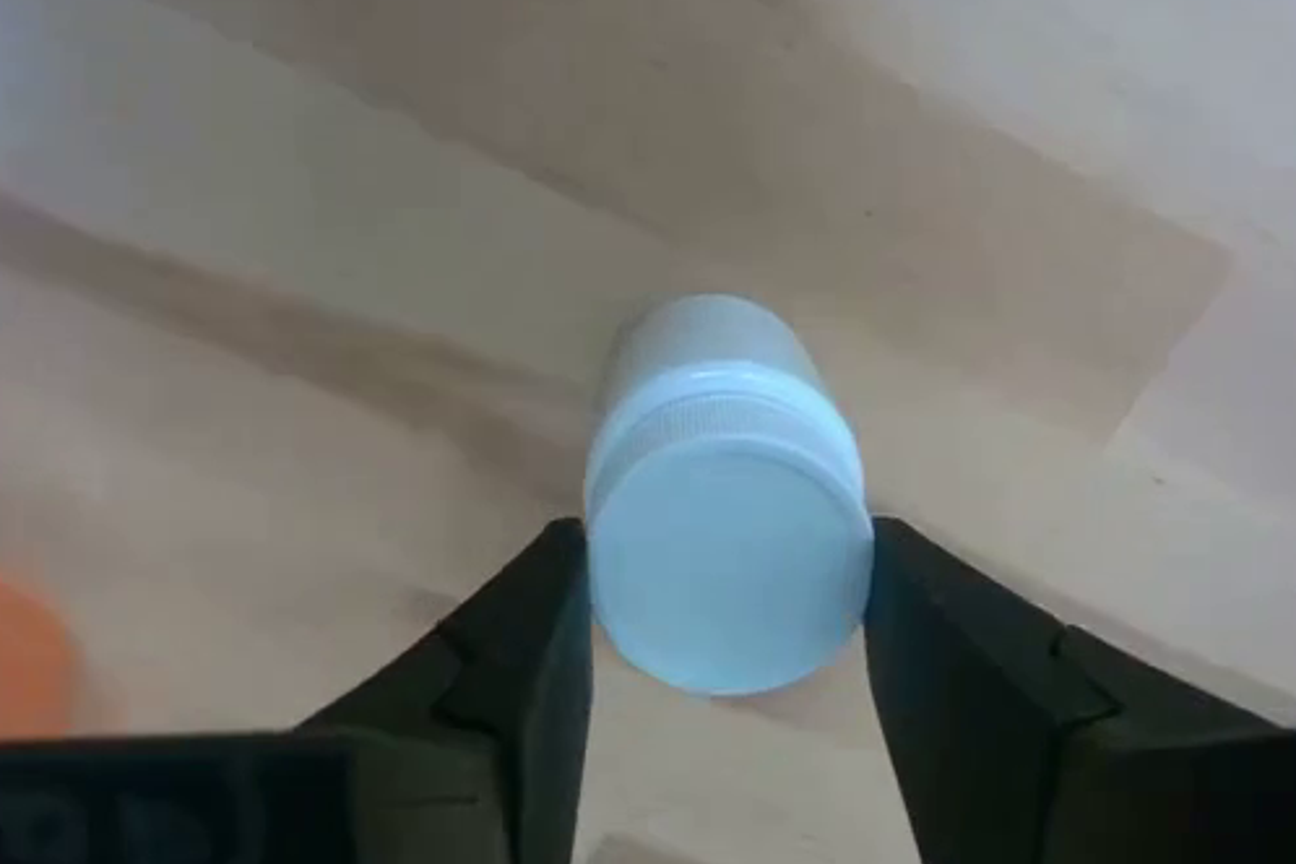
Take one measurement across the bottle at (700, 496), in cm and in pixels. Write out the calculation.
True size ~ 3.3 cm
Endpoints: (587, 504), (862, 485)
Apparent size = sqrt((862 - 587)**2 + (504 - 485)**2) = 276 px
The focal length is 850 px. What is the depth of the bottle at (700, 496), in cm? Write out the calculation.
Depth = focal length * true size / apparent size = 850 * 3.3 / 276 = 10.2 cm
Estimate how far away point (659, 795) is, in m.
0.200
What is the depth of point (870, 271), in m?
0.160
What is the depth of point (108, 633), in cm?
18.7
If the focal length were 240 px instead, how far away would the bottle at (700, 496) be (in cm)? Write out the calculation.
Depth = focal length * true size / apparent size = 240 * 3.3 / 276 = 2.9 cm
